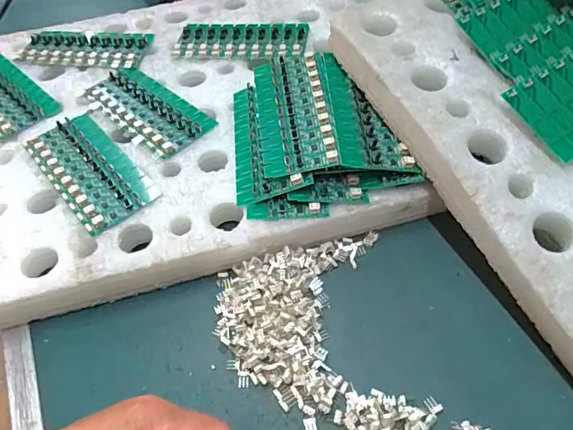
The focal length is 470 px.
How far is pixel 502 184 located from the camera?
0.31 meters

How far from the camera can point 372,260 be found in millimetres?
366

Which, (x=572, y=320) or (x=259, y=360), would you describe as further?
(x=259, y=360)

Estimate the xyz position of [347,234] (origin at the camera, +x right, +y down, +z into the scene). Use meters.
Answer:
(0.048, 0.016, 0.371)

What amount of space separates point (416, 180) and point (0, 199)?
33.3 cm

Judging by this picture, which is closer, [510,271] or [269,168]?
[510,271]

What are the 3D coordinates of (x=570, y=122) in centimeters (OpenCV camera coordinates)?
(19.0, -6.2, 31.4)

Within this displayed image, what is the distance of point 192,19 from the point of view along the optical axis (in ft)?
1.78

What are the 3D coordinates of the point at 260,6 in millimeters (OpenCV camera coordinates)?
(-30, -243, 547)

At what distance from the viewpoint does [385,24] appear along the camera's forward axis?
385mm

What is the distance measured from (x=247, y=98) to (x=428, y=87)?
0.538 feet

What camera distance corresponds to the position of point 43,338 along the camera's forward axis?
0.34m

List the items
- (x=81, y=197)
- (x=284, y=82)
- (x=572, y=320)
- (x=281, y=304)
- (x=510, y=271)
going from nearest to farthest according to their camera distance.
(x=572, y=320) < (x=510, y=271) < (x=281, y=304) < (x=81, y=197) < (x=284, y=82)

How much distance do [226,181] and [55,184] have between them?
0.14 meters

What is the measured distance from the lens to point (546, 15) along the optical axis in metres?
0.36

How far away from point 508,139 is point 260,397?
24.2 centimetres

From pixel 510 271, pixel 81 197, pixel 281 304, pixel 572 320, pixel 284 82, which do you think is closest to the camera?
pixel 572 320

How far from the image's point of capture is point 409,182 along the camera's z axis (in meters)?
0.36

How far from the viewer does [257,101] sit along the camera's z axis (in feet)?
1.37

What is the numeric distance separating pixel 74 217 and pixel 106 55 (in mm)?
219

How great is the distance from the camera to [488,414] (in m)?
0.29

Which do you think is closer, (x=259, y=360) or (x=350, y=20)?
(x=259, y=360)

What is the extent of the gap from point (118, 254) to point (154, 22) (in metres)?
0.32
